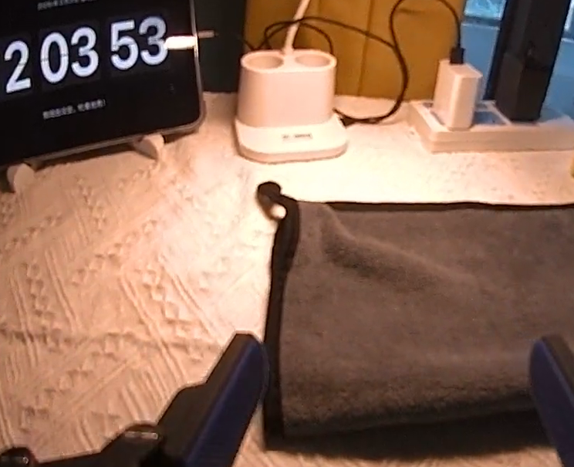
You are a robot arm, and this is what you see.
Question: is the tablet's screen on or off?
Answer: switched on

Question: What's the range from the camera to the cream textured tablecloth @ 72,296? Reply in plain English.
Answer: By my estimate, the cream textured tablecloth @ 72,296 is 0.290 meters from the camera.

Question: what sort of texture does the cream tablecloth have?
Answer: it has a raised pattern of zigzag and diagonal lines.

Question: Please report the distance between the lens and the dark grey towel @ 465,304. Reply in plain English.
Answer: Measured from the camera, the dark grey towel @ 465,304 is 0.272 meters away.

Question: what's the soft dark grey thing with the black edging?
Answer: it's a cloth towel.

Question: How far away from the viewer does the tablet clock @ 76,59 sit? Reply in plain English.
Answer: The distance from the camera to the tablet clock @ 76,59 is 0.391 meters.

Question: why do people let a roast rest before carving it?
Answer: resting helps the meat hold on to its juices when it's cut.

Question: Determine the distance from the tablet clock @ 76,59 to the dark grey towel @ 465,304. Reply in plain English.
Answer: The 3D distance between the tablet clock @ 76,59 and the dark grey towel @ 465,304 comes to 0.389 meters.

